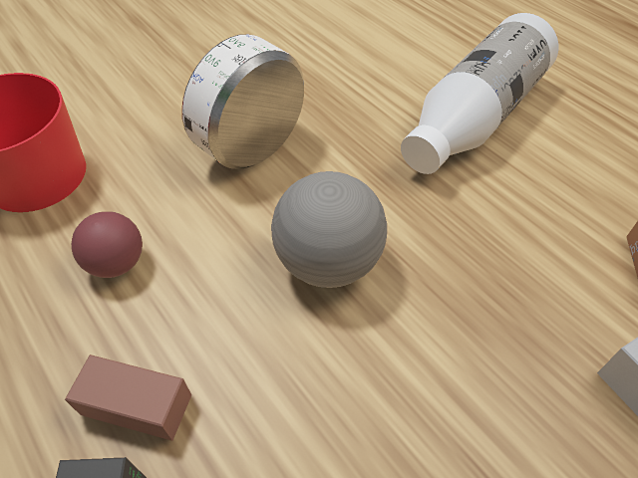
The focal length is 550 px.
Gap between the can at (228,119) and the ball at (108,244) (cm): 6.6
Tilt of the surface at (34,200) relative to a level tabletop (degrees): 85
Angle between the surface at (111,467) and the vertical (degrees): 90
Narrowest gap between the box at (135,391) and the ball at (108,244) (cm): 5.3
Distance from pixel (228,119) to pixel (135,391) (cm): 16.9
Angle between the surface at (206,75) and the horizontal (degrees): 35
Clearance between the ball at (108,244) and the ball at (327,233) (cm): 8.0
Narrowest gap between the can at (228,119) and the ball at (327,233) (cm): 5.9
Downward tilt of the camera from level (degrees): 53
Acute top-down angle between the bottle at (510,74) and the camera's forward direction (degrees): 39
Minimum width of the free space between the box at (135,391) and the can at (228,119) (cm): 14.3
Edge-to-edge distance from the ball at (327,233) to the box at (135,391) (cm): 8.0
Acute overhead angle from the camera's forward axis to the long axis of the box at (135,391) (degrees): 74
